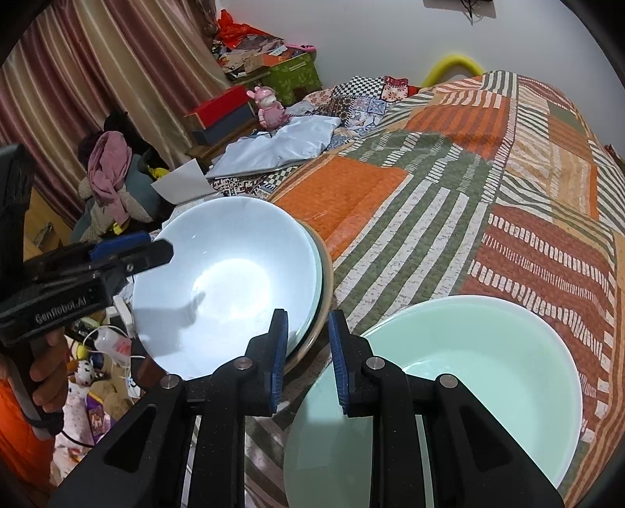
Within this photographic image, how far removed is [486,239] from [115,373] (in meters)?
0.76

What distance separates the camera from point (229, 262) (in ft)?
0.60

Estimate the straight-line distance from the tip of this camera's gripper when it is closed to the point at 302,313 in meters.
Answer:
0.01

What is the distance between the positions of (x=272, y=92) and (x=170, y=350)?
1012 mm

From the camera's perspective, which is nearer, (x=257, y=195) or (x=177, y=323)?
(x=177, y=323)

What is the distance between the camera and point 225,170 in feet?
2.29

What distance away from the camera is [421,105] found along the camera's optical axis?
16.08 inches

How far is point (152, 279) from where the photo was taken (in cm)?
15.4

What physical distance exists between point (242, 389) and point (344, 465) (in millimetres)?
95

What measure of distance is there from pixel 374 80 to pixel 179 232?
1011 mm

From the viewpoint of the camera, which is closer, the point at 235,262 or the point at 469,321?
the point at 469,321

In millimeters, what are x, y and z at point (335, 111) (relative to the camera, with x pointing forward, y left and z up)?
(837, -122, 594)

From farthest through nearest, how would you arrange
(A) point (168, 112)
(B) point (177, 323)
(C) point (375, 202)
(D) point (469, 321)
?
(A) point (168, 112) > (C) point (375, 202) > (B) point (177, 323) > (D) point (469, 321)

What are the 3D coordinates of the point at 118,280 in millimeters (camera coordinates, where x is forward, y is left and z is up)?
(112, 111, -12)

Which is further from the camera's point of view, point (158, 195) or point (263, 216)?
point (158, 195)

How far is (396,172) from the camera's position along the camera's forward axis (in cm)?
26.0

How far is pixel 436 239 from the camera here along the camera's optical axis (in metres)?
0.19

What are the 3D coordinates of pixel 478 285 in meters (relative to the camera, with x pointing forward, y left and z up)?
(0.148, -0.131, -0.019)

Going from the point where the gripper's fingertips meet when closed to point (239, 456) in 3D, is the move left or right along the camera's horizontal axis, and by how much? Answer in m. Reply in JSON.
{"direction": "left", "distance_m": 0.017}

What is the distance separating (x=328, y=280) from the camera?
0.15 meters

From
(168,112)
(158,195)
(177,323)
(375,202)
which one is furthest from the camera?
(168,112)

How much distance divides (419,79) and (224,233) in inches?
62.79

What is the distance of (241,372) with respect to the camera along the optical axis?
7.2 centimetres

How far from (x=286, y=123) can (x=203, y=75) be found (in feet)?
3.23

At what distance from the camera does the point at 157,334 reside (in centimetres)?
13.9

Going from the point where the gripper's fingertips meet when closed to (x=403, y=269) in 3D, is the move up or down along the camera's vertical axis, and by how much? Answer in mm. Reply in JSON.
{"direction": "up", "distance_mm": 29}

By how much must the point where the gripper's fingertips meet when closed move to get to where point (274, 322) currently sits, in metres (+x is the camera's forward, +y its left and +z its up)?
(-0.025, 0.015, 0.009)
